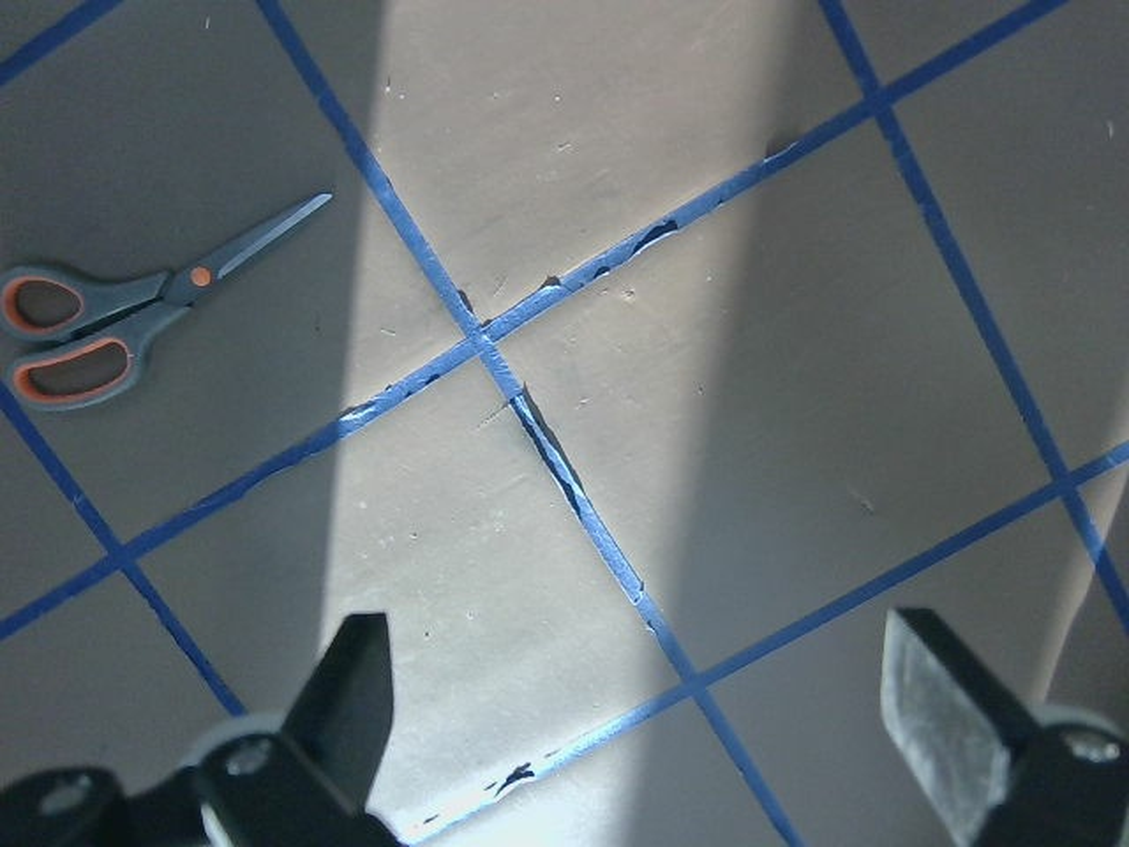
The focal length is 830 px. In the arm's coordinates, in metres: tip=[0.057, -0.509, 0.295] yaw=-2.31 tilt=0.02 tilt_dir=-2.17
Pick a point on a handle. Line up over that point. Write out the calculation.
Handle: pixel (76, 374)
Where the gripper would land: (602, 384)
Error right in the picture: about -0.278 m
Error up in the picture: about 0.011 m
Picture right, in the arm's axes = (cos(yaw), sin(yaw)) = (cos(-2.31), sin(-2.31)) = (-0.674, -0.739)
Picture up, in the arm's axes = (-sin(yaw), cos(yaw)) = (0.739, -0.674)
Move = error right * picture right + error up * picture up = -0.278 * (-0.674, -0.739) + 0.011 * (0.739, -0.674) = (0.196, 0.198) m
Target = tip + move = (0.057, -0.509) + (0.196, 0.198) = (0.253, -0.311) m
Distance to move = sqrt(0.196^2 + 0.198^2) = 0.279 m
Lined up to begin with (within 0.02 m)? 0.279 >= 0.02, so no
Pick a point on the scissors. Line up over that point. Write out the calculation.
Scissors: pixel (103, 325)
Where the gripper would land: (602, 384)
Error right in the picture: about -0.259 m
Error up in the picture: about 0.037 m
Picture right, in the arm's axes = (cos(yaw), sin(yaw)) = (cos(-2.31), sin(-2.31)) = (-0.674, -0.739)
Picture up, in the arm's axes = (-sin(yaw), cos(yaw)) = (0.739, -0.674)
Move = error right * picture right + error up * picture up = -0.259 * (-0.674, -0.739) + 0.037 * (0.739, -0.674) = (0.202, 0.166) m
Target = tip + move = (0.057, -0.509) + (0.202, 0.166) = (0.259, -0.343) m
Distance to move = sqrt(0.202^2 + 0.166^2) = 0.261 m
Lined up to begin with (within 0.02 m)? 0.261 >= 0.02, so no
